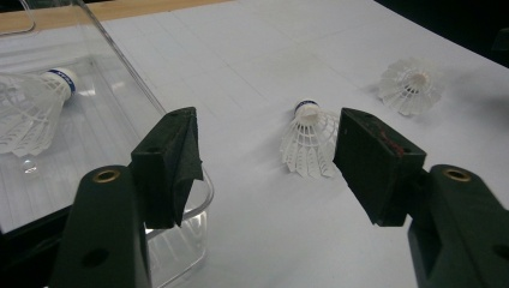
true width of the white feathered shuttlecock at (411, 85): 6 centimeters.
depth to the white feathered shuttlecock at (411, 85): 31 centimeters.
